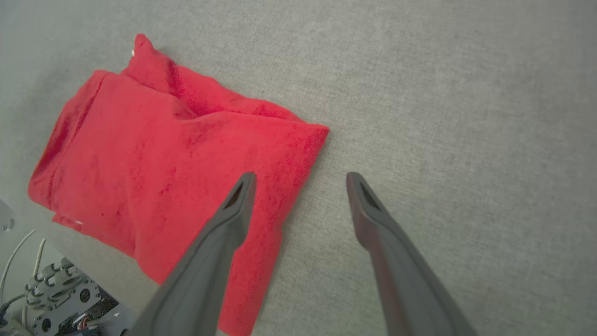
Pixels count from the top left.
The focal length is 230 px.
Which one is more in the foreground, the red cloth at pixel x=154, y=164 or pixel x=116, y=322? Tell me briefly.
The red cloth at pixel x=154, y=164 is closest.
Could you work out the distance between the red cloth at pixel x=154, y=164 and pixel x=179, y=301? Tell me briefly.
I'd say 13.3 cm.
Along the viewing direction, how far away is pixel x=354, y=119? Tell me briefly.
About 17.9 cm.
